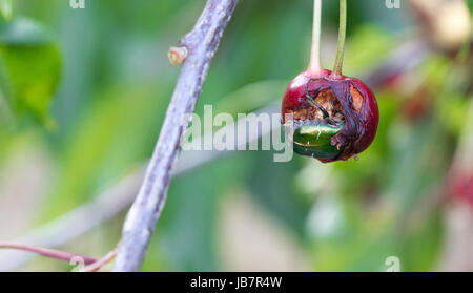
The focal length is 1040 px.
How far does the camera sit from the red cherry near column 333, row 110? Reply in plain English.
The photo places the red cherry near column 333, row 110 at a depth of 0.233 meters.
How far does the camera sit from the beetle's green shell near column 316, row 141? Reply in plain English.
The photo places the beetle's green shell near column 316, row 141 at a depth of 0.228 meters.
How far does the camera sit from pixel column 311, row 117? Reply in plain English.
The photo places pixel column 311, row 117 at a depth of 0.232 meters.
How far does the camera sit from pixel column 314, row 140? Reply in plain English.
The photo places pixel column 314, row 140 at a depth of 0.228 meters.
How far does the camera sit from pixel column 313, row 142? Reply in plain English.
The photo places pixel column 313, row 142 at a depth of 0.228 meters.
